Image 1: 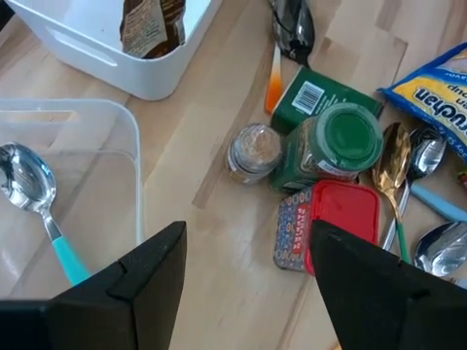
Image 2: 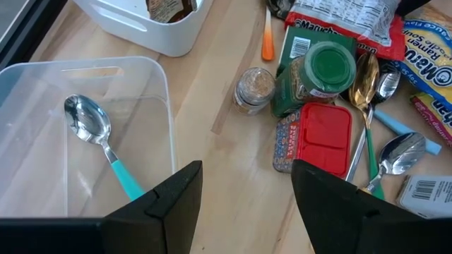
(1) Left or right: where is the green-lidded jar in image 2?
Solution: Right.
